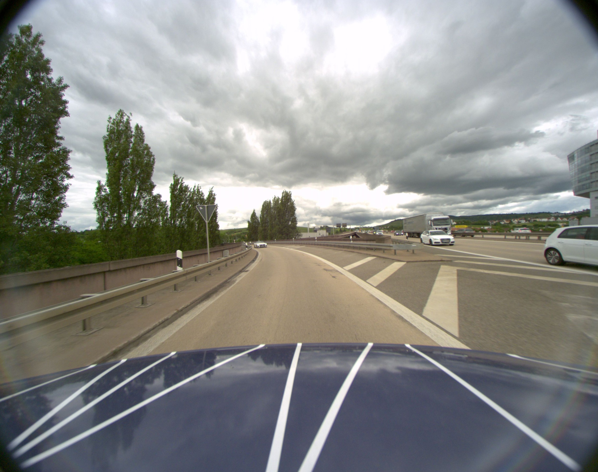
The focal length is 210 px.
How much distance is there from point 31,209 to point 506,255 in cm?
2604

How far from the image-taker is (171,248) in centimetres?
3238

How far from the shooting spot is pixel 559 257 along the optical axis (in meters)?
7.33

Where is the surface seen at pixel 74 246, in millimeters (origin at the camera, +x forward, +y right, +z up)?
(13045, -14045, -474)

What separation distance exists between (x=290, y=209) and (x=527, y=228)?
54.6 m

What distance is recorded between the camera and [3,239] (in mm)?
10168

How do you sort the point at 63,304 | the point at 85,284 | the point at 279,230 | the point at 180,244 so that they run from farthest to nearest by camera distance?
the point at 279,230 → the point at 180,244 → the point at 85,284 → the point at 63,304

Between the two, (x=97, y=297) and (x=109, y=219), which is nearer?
(x=97, y=297)

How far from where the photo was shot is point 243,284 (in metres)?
7.93

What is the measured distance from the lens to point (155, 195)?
76.8ft

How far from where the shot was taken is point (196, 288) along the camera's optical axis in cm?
720

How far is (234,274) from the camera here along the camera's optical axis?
997 centimetres

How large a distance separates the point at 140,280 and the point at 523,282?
447 inches

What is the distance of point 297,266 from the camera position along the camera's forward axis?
12617 mm

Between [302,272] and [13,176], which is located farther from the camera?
[13,176]

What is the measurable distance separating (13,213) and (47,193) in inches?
71.9

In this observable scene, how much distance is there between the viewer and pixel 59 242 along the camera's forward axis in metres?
12.4

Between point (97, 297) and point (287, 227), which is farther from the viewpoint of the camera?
point (287, 227)

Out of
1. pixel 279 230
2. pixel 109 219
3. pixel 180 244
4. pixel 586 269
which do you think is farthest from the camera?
pixel 279 230

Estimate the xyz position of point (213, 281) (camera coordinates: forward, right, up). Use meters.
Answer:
(8.46, -3.48, -1.73)

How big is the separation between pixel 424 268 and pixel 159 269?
10693 mm

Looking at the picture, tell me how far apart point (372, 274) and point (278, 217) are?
198 feet

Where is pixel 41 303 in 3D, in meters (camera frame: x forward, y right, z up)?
(3.71, -4.56, -1.15)
